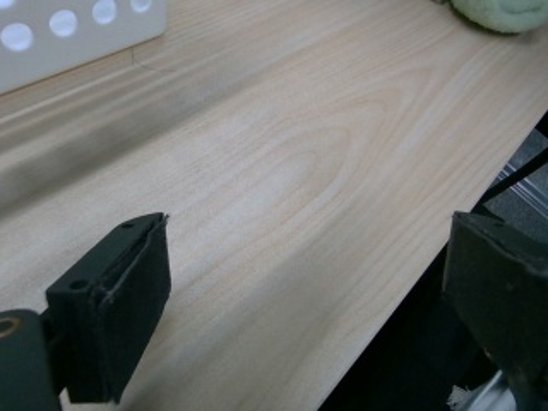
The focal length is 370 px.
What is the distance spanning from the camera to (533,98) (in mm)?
217

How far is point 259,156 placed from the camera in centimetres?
14.6

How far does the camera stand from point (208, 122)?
0.486ft

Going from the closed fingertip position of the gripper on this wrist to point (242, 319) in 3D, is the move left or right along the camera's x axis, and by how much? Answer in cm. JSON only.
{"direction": "left", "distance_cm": 2.1}

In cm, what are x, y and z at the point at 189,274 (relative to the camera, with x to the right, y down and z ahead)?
(-2.7, 2.2, 11.8)

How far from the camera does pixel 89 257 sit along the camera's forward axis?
70mm

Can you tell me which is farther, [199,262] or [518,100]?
[518,100]

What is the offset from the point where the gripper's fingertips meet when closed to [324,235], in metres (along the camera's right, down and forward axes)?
(0.007, 0.003, 0.024)

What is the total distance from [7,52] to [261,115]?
3.50 inches

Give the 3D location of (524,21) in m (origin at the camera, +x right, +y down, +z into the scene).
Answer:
(0.162, -0.119, 0.236)

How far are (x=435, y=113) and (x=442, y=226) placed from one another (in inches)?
2.59

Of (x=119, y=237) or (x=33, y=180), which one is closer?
(x=119, y=237)

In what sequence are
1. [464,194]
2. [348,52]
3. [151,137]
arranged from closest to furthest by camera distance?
[151,137]
[464,194]
[348,52]

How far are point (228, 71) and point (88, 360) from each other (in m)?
0.134

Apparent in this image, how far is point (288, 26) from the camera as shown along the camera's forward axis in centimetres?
19.0

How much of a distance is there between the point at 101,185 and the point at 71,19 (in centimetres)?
5.7

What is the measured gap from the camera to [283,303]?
121 millimetres

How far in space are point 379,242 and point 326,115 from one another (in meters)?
0.062

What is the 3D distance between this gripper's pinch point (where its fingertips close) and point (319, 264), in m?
0.023

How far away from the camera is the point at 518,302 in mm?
70

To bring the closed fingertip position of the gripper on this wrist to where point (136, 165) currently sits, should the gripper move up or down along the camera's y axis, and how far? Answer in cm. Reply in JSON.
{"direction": "up", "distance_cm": 2.2}

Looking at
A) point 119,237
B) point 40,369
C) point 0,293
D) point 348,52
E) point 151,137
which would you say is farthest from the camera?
point 348,52

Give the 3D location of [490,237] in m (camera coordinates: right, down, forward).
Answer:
(0.047, 0.007, 0.080)

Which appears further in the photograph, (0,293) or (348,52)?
(348,52)

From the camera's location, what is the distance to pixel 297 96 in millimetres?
167

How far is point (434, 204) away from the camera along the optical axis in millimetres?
158

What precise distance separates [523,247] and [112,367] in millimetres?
81
